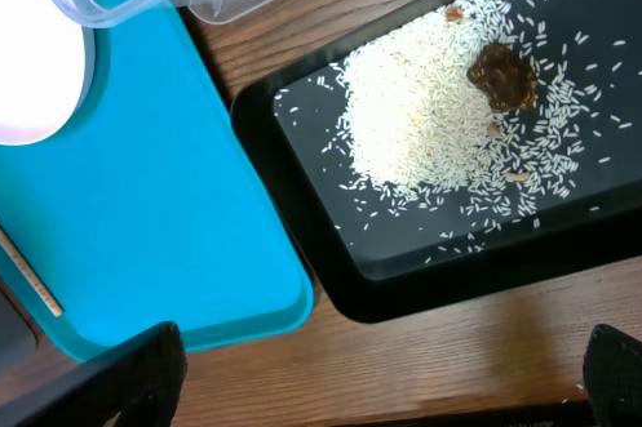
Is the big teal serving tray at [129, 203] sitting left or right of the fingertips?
left
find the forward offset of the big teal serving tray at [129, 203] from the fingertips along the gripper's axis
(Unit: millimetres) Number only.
242
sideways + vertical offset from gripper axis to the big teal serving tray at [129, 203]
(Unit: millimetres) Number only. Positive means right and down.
-215, 82
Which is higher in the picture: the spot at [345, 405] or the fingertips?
the fingertips
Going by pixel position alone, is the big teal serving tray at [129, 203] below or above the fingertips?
above
